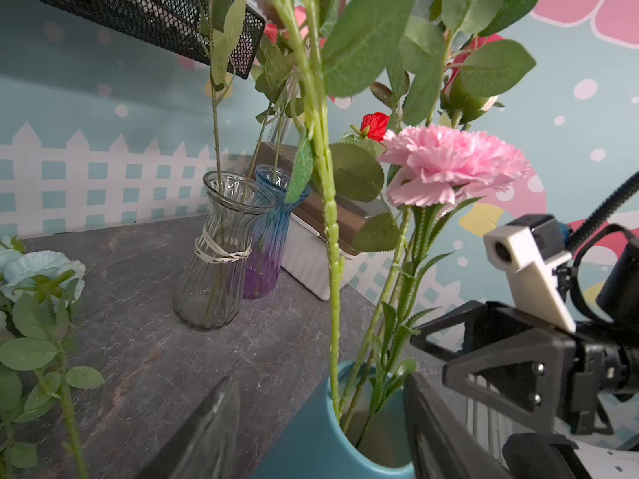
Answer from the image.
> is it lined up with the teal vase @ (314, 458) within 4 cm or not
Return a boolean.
false
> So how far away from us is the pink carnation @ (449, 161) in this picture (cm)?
12.2 cm
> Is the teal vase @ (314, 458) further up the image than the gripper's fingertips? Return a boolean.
false
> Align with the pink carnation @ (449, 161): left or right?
right
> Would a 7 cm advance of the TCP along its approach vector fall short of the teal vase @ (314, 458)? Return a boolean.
false
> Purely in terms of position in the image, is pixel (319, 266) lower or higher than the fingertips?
higher
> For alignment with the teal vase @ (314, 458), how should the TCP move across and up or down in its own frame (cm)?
left by 0.3 cm / down by 9.8 cm
